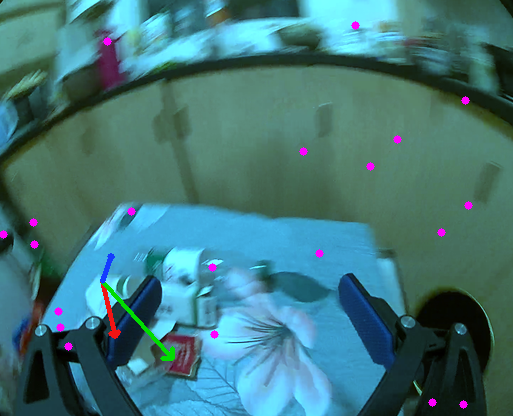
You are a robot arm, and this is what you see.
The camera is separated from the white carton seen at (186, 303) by 10.5 inches.
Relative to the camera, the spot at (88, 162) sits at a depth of 31.1 inches.
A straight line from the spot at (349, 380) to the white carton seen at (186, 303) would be 9.5 inches long.
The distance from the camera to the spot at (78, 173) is 33.2 inches.
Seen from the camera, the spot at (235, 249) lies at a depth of 15.1 inches.
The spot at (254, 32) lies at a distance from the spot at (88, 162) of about 39.5 inches.
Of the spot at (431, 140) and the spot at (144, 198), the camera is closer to the spot at (431, 140).
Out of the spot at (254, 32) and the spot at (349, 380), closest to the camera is the spot at (349, 380).
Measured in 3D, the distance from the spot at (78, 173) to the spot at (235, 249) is 40.1 inches.
